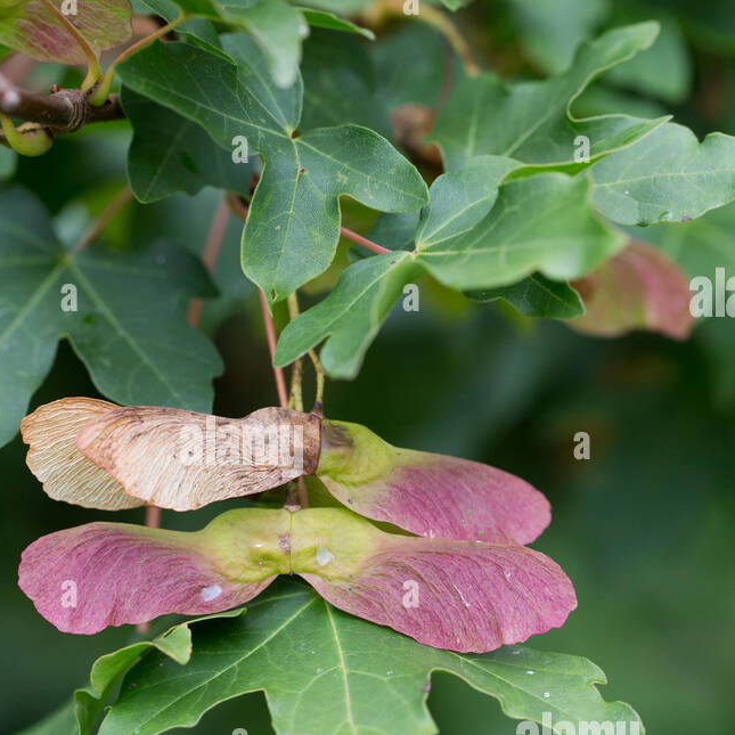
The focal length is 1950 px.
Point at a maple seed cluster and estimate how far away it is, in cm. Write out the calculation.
Pixel: (337, 539)
Edge pixels: (43, 487), (565, 577)
Size in pixels = sqrt((565 - 43)^2 + (577 - 487)^2) = 530 px
Actual size ≈ 5.1 cm
Distance from the camera = focal length * actual size / size in pixels = 1950 * 5.1 / 530 = 18.8 cm
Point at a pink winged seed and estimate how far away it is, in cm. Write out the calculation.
Pixel: (455, 593)
Edge pixels: (303, 573), (576, 598)
Size in pixels = sqrt((576 - 303)^2 + (598 - 573)^2) = 274 px
Actual size ≈ 2.6 cm
Distance from the camera = focal length * actual size / size in pixels = 1950 * 2.6 / 274 = 18.5 cm
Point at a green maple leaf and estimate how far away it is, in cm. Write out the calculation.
Pixel: (348, 703)
Edge pixels: (119, 694), (637, 718)
Size in pixels = sqrt((637 - 119)^2 + (718 - 694)^2) = 519 px
Actual size ≈ 4.8 cm
Distance from the camera = focal length * actual size / size in pixels = 1950 * 4.8 / 519 = 18.0 cm
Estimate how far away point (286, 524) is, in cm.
19.0
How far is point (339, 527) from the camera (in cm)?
18.9
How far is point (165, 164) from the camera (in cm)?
21.1
